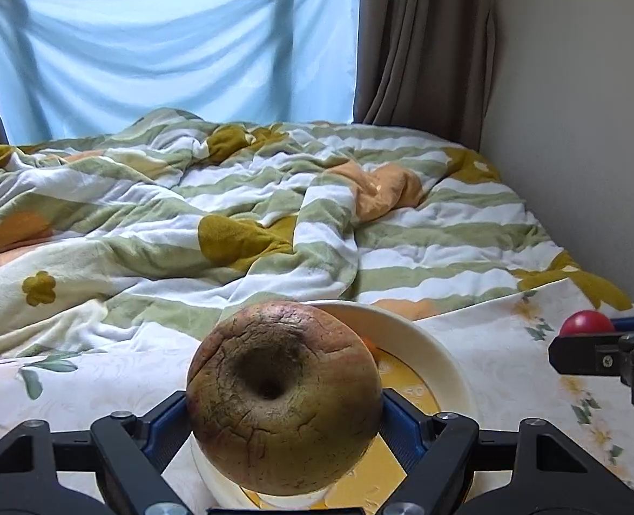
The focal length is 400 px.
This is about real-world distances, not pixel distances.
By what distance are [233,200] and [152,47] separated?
0.772 metres

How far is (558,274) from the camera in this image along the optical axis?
60.3cm

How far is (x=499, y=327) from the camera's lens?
36.8 cm

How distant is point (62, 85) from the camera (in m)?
1.129

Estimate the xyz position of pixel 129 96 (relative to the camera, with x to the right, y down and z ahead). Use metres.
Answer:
(-0.640, -0.585, 1.231)

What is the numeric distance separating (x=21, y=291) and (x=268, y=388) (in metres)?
0.640

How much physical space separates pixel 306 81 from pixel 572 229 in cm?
99.9

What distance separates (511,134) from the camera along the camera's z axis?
1129 millimetres

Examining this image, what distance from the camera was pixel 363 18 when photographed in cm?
113.7

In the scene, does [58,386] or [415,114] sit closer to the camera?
[58,386]

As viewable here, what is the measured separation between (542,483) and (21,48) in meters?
1.626

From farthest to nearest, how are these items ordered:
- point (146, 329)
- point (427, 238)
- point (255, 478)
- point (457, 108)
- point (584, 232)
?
point (457, 108) → point (584, 232) → point (427, 238) → point (146, 329) → point (255, 478)

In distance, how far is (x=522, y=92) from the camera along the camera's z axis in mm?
1031

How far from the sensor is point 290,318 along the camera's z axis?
0.128m

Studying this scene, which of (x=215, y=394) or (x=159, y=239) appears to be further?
(x=159, y=239)

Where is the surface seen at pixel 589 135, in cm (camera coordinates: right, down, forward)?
(68.2, -32.4, 80.5)

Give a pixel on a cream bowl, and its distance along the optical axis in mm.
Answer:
[437,356], 292 mm

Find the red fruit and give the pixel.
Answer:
(586, 323)

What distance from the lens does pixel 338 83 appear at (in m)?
1.397
